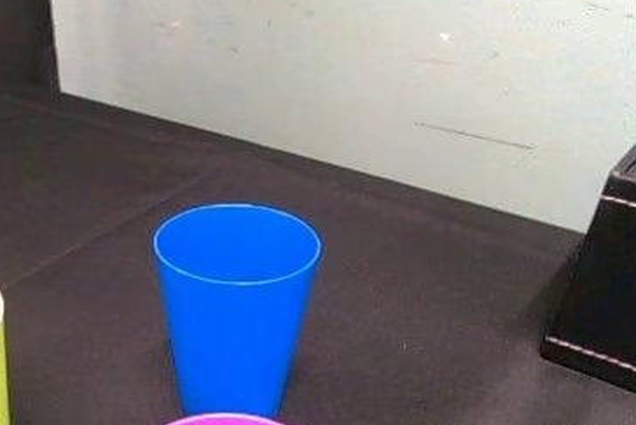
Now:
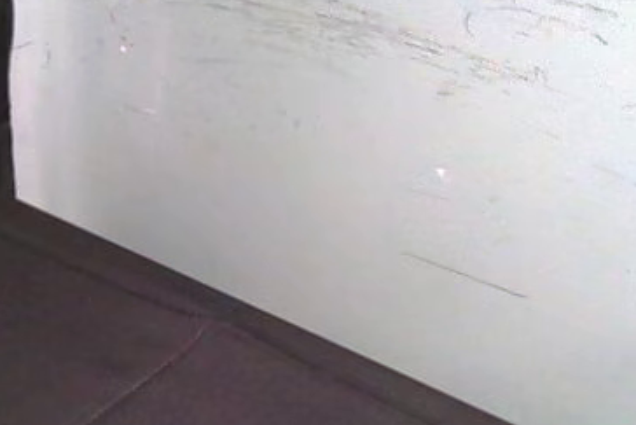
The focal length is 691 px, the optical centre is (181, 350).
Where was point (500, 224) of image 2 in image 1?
[503, 79]
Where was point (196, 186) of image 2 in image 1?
[222, 90]
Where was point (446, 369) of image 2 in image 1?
hidden
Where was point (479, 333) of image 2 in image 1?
[492, 191]
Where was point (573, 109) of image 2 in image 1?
out of view
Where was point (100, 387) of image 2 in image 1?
[134, 200]
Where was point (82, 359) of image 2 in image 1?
[118, 184]
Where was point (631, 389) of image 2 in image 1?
out of view
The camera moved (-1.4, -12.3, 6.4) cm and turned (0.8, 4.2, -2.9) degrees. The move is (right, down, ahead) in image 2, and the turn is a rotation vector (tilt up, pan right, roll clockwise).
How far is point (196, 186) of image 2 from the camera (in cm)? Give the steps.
Same point in image 1: (222, 90)
Lens distortion: small
With the camera's turn undone = (222, 90) rotated by (-0.8, -4.2, 2.9) degrees = (184, 103)
Disparity in y = 103 - 186 = -83 px
Pixels from centre = 103 - 350 = -247 px
Depth = (focal length · move down - pixels from centre · move ahead) / disparity = (691 · (-12.3) - (-247) · 6.4) / (-83) = (-8499.3 - (-1580.8)) / (-83) = -6918.5 / (-83) = 83.4 cm
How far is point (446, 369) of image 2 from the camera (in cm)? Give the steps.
Same point in image 1: hidden, so can't triangulate
Estimated depth ≈ 71.1 cm
